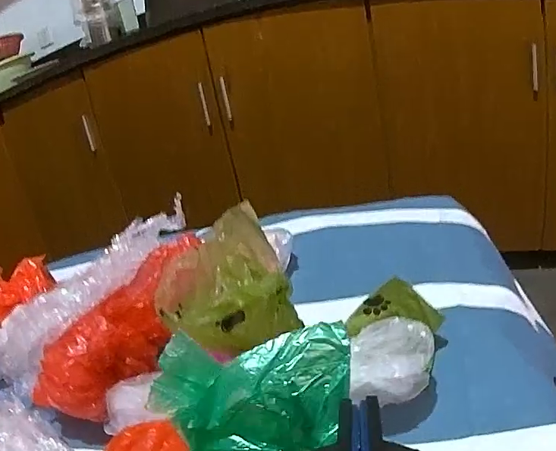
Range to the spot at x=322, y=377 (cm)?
11.0 cm.
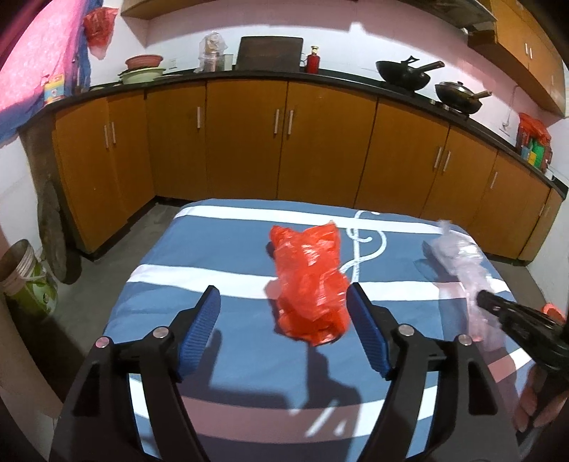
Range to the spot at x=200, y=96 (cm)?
80.5 cm.
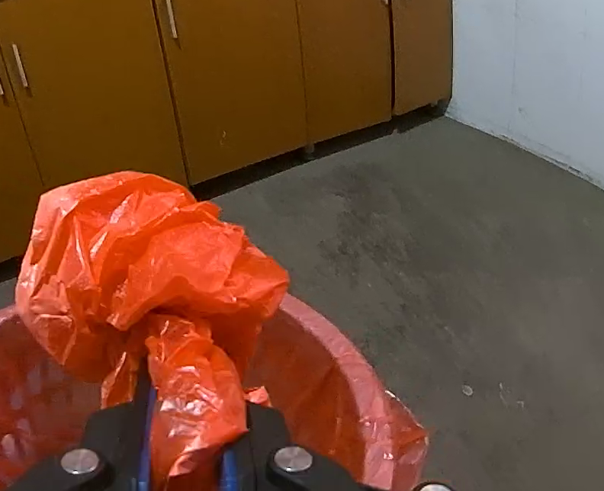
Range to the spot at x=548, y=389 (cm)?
75.6 cm.
